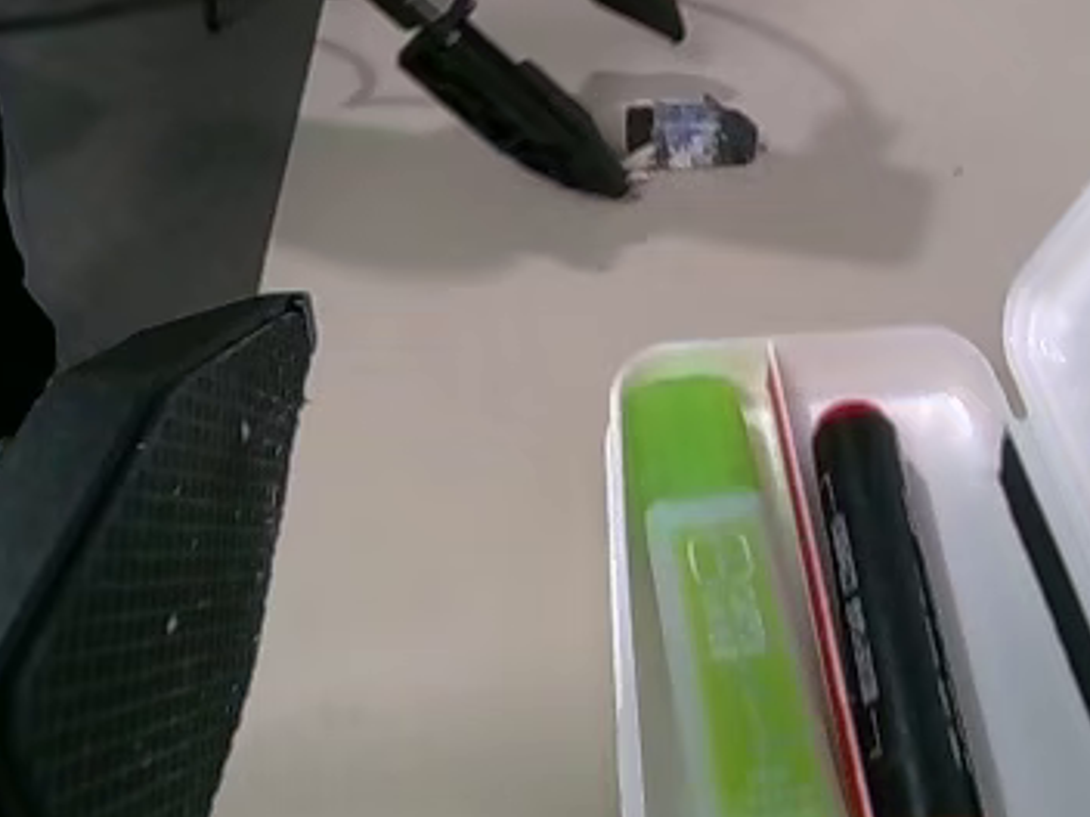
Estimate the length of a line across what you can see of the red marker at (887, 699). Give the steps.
Real size ≈ 1.8 cm
Edge pixels: (853, 707), (950, 687)
Apparent size = √((950 − 853)² + (707 − 687)²) = 99 px
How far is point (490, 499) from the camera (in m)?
0.284
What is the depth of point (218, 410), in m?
0.081
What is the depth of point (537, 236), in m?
0.362
